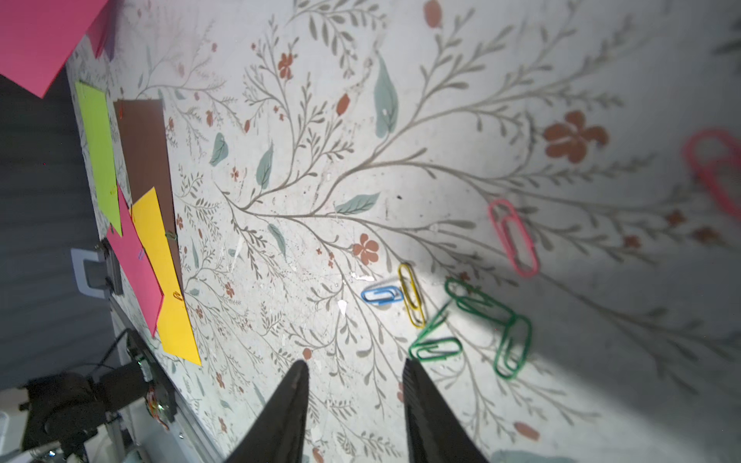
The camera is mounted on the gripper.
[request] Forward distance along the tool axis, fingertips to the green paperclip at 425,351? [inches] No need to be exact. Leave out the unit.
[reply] 1
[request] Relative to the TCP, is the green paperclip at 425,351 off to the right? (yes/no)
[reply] Yes
